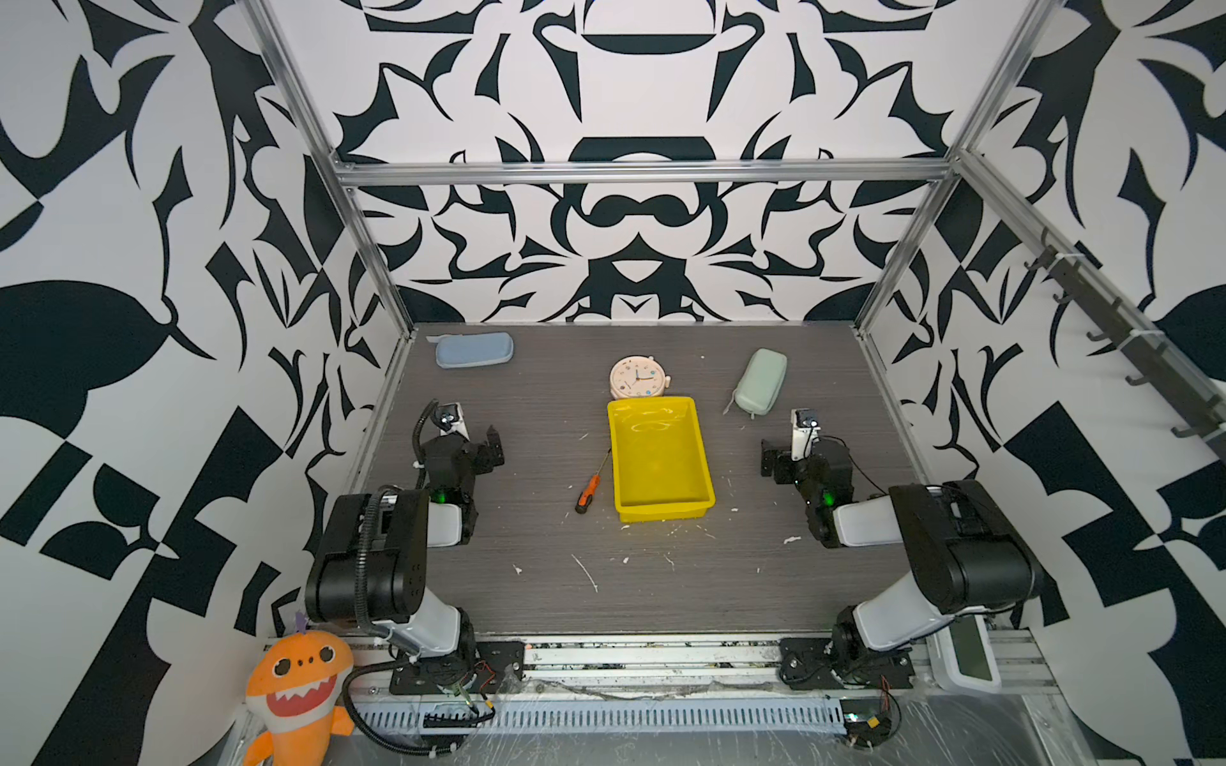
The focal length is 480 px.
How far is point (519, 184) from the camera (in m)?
0.999
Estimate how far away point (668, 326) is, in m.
1.260
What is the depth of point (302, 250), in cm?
88.9
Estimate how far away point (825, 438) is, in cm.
78.6
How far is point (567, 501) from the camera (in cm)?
94.5
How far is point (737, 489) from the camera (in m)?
0.950
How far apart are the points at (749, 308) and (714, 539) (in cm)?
61.2
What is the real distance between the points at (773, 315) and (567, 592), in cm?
84.3
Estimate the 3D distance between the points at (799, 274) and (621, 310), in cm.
44.2
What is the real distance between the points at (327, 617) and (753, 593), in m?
0.649
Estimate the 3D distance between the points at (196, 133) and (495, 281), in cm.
58.6
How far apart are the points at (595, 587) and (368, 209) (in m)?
0.887
